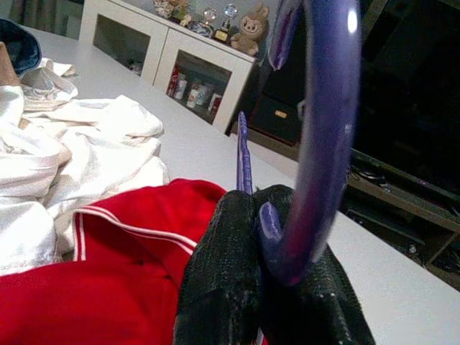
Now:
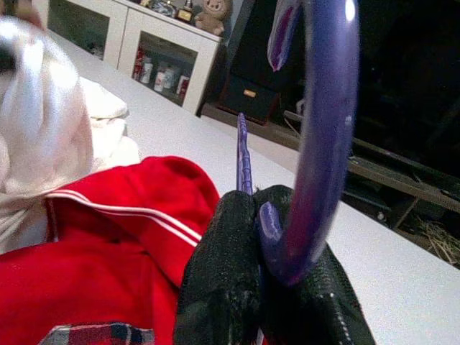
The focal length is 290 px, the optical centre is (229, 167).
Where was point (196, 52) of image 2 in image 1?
[230, 72]
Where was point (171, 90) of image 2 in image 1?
[203, 106]
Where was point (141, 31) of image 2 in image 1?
[179, 50]
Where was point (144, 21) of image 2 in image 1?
[182, 41]
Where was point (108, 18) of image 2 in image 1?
[148, 37]
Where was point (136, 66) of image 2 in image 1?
[171, 82]
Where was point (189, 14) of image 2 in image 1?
[225, 35]
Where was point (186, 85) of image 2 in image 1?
[218, 103]
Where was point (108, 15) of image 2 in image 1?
[149, 34]
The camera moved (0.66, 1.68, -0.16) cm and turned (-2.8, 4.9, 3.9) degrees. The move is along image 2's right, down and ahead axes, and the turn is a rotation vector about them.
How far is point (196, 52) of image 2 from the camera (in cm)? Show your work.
Match in image 1: (230, 72)
Lens distortion: small
Without the rotation = (230, 72) rotated by (2.8, -4.9, -3.9) degrees = (198, 57)
Parallax in y = 57 - 52 = 5 px, too small to triangulate
Estimated depth ≈ 119.5 cm
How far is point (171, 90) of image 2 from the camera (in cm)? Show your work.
Match in image 1: (203, 106)
Lens distortion: small
Without the rotation = (203, 106) rotated by (2.8, -4.9, -3.9) degrees = (173, 93)
Parallax in y = 93 - 90 = 3 px, too small to triangulate
Estimated depth ≈ 134.5 cm
